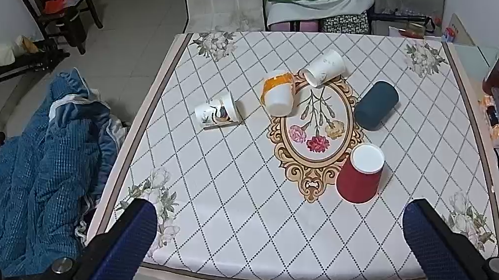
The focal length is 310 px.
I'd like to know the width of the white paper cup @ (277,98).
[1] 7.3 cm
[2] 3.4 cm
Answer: 1
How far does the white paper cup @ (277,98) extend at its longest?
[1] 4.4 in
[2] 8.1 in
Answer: 1
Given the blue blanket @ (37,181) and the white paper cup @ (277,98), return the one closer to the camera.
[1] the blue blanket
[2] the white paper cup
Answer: 2
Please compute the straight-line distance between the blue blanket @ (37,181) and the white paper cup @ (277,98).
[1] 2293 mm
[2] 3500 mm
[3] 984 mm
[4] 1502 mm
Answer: 3
